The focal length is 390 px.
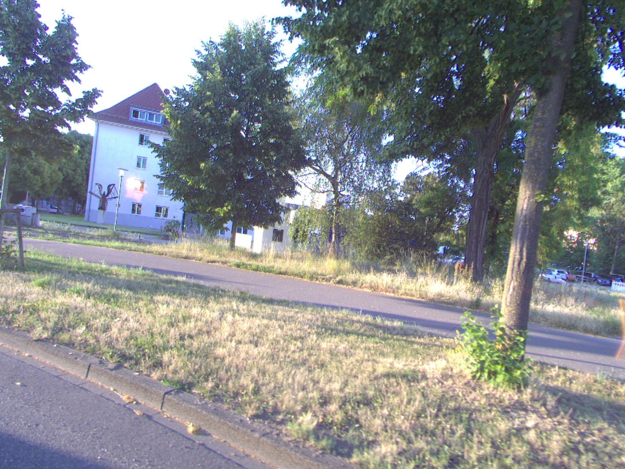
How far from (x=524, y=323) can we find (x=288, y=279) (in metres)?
8.61

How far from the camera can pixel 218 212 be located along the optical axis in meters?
15.9

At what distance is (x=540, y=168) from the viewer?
4148mm

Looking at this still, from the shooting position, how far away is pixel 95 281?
830 cm

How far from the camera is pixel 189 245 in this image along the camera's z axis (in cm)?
1745

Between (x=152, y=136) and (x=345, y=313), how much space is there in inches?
1836

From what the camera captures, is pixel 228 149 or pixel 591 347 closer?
pixel 591 347

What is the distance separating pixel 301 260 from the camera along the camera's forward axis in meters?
16.3

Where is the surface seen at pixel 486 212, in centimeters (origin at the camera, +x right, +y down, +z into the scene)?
(614, -75, 1346)

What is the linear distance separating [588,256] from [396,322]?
194ft

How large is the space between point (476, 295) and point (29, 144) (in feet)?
38.2

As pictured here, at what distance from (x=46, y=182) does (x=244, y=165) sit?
181 feet

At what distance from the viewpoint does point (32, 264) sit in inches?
346

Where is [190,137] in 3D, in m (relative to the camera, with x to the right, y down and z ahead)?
(-4.60, -3.52, 14.83)

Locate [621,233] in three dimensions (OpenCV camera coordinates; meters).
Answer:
(54.20, -0.08, 66.19)

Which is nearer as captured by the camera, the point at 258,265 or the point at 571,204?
the point at 571,204

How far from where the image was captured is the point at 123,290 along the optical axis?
7.69 m

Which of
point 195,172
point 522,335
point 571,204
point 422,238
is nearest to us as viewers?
point 522,335

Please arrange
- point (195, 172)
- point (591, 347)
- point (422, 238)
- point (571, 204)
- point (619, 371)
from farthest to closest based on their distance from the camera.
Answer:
1. point (422, 238)
2. point (195, 172)
3. point (571, 204)
4. point (591, 347)
5. point (619, 371)

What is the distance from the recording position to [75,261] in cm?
1037

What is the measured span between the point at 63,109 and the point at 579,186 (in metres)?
12.4

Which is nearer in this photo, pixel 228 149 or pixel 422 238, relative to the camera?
pixel 228 149

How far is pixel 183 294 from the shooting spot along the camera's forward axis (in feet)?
26.4
